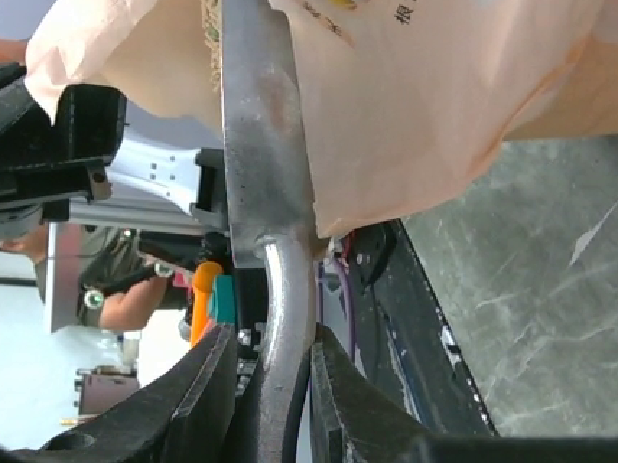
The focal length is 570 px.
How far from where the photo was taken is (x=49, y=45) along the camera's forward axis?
7.48 inches

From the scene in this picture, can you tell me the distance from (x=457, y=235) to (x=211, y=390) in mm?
308

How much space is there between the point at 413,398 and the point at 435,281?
0.09 m

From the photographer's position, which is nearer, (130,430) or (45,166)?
(130,430)

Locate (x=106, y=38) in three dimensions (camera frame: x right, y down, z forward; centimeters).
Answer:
(-6.3, -6.0, 17.7)

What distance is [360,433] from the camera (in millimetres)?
77

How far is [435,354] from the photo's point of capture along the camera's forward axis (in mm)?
393

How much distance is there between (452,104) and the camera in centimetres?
14.9

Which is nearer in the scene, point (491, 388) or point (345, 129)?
point (345, 129)

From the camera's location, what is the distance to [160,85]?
7.57 inches

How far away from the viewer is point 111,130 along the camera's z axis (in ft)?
0.93

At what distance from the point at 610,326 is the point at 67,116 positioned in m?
0.27

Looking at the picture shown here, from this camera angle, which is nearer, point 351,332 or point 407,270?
point 407,270

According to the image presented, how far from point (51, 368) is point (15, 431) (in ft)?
1.26

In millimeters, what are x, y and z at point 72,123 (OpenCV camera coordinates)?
(-113, -52, 271)

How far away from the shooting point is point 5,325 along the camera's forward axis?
3.04 m

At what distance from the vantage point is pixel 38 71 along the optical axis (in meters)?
0.19

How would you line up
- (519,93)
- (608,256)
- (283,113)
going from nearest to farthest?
1. (283,113)
2. (519,93)
3. (608,256)

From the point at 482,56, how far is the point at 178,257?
0.84 m

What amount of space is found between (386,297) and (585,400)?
0.734ft

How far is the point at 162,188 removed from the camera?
0.54 m

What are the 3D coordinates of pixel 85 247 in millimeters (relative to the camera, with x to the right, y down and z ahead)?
(-414, 30, 1040)

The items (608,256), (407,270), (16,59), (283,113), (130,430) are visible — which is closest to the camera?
(130,430)
